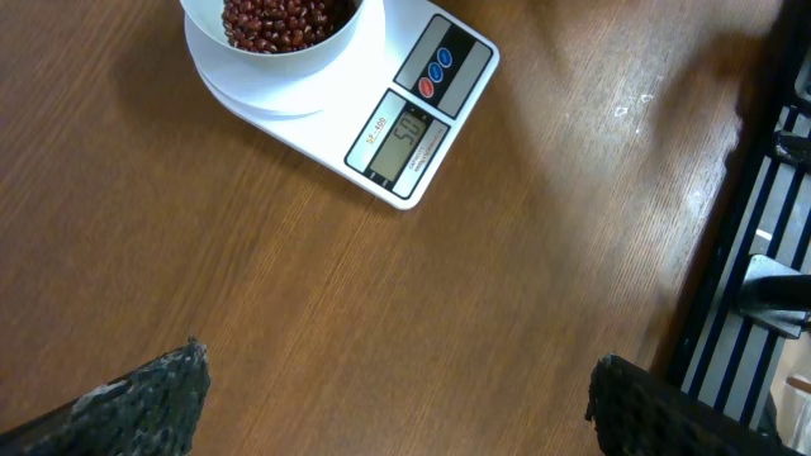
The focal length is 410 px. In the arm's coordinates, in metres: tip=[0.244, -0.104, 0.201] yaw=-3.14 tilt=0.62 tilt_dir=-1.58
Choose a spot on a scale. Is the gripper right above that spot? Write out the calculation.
Scale: at (373, 114)
Going straight down, the gripper lands at: (400, 319)
Offset right in the picture ≈ -0.023 m
Offset up in the picture ≈ 0.150 m
Picture right, in the arm's axes = (cos(yaw), sin(yaw)) = (cos(-3.14), sin(-3.14)) = (-1.000, -0.002)
Picture up, in the arm's axes = (-sin(yaw), cos(yaw)) = (0.002, -1.000)
Move = offset right × picture right + offset up × picture up = -0.023 × (-1.000, -0.002) + 0.150 × (0.002, -1.000) = (0.023, -0.150) m
Target = tip + move = (0.244, -0.104) + (0.023, -0.150) = (0.267, -0.254) m
Distance to move = √(0.023² + (-0.150)²) = 0.152 m
Lined up (within 0.02 m)? 0.152 ≥ 0.02, so no
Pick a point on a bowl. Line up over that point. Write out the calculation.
Bowl: at (299, 62)
Going straight down, the gripper lands at: (400, 319)
Offset right in the picture ≈ -0.066 m
Offset up in the picture ≈ 0.162 m
Picture right, in the arm's axes = (cos(yaw), sin(yaw)) = (cos(-3.14), sin(-3.14)) = (-1.000, -0.002)
Picture up, in the arm's axes = (-sin(yaw), cos(yaw)) = (0.002, -1.000)
Move = offset right × picture right + offset up × picture up = -0.066 × (-1.000, -0.002) + 0.162 × (0.002, -1.000) = (0.066, -0.162) m
Target = tip + move = (0.244, -0.104) + (0.066, -0.162) = (0.310, -0.266) m
Distance to move = √(0.066² + (-0.162)²) = 0.175 m
Lined up already (within 0.02 m)? 0.175 ≥ 0.02, so no
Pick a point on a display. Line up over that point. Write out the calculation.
Display: at (398, 146)
Going straight down, the gripper lands at: (400, 319)
Offset right in the picture ≈ -0.003 m
Offset up in the picture ≈ 0.128 m
Picture right, in the arm's axes = (cos(yaw), sin(yaw)) = (cos(-3.14), sin(-3.14)) = (-1.000, -0.002)
Picture up, in the arm's axes = (-sin(yaw), cos(yaw)) = (0.002, -1.000)
Move = offset right × picture right + offset up × picture up = -0.003 × (-1.000, -0.002) + 0.128 × (0.002, -1.000) = (0.003, -0.128) m
Target = tip + move = (0.244, -0.104) + (0.003, -0.128) = (0.247, -0.232) m
Distance to move = √(0.003² + (-0.128)²) = 0.128 m
Lined up already (within 0.02 m)? 0.128 ≥ 0.02, so no
